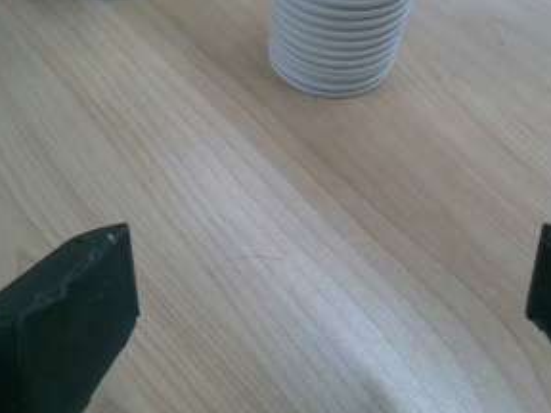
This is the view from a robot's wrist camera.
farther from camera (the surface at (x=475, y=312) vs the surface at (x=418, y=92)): The surface at (x=418, y=92).
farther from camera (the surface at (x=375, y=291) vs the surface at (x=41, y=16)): The surface at (x=41, y=16).
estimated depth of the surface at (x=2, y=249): 0.176 meters.
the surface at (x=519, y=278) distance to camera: 0.171 meters.
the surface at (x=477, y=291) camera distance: 0.168 meters.
